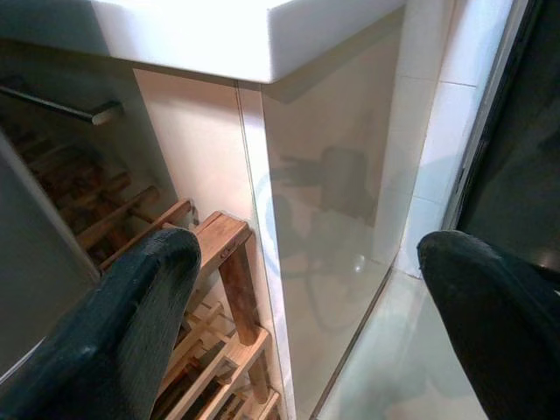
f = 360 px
<question>Between pixel (451,303) and pixel (245,175), what's closest to the camera?</question>
<answer>pixel (451,303)</answer>
<question>Between pixel (468,202) and pixel (353,345), what's closest to the camera?</question>
<answer>pixel (353,345)</answer>
<question>Between pixel (408,336) and pixel (501,395), what's closest to the camera?</question>
<answer>pixel (501,395)</answer>
<question>If I'm looking through this camera, how far away is pixel (456,28)?</question>
<answer>62 centimetres</answer>
